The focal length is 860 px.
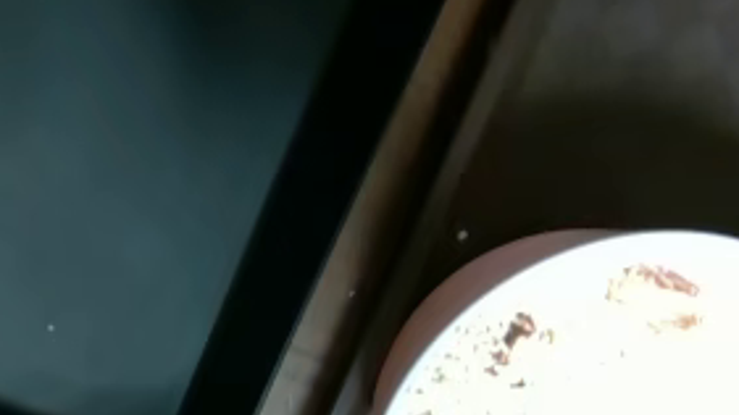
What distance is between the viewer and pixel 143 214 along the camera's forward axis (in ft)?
0.693

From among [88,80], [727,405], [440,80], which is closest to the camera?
[88,80]

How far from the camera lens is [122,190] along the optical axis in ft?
0.685

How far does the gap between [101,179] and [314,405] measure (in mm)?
86

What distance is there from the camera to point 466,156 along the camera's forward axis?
0.223m

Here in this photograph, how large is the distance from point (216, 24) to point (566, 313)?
0.114 metres

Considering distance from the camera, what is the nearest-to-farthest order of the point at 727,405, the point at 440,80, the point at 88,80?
the point at 88,80 < the point at 440,80 < the point at 727,405

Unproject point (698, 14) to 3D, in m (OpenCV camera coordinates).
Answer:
(0.078, -0.046, 0.231)

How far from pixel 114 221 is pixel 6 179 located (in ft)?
0.094

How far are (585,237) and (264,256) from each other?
0.078 metres

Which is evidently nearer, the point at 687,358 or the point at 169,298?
the point at 169,298

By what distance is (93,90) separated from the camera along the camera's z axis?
0.203 meters

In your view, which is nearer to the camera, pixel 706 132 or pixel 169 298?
pixel 169 298

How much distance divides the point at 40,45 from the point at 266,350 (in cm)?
9.0

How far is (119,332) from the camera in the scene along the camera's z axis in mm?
217

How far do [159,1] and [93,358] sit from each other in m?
0.092

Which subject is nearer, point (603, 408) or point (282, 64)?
point (282, 64)

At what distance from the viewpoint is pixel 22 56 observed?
197 millimetres

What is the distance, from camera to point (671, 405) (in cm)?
24.1

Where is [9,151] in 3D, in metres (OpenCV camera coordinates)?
(-0.088, -0.015, 0.201)

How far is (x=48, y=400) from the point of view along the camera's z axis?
216mm

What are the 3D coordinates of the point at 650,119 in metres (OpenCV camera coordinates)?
(0.069, -0.021, 0.235)

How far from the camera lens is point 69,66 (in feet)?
0.657
